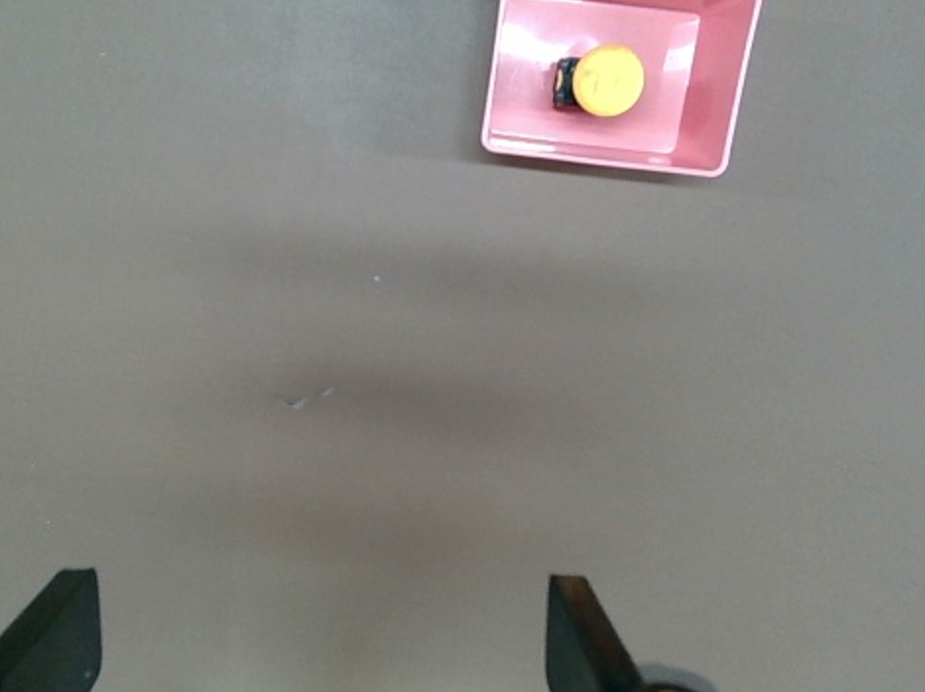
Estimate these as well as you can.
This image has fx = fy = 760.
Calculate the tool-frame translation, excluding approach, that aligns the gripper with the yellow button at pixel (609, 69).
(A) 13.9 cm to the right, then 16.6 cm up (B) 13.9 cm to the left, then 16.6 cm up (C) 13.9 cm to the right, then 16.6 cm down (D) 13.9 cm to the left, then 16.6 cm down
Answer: A
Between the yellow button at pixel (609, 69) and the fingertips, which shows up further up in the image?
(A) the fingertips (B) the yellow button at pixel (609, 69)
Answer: B
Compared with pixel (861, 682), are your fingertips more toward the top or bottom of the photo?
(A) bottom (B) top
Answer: B
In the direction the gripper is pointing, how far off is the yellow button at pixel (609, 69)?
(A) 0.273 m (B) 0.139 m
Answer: A
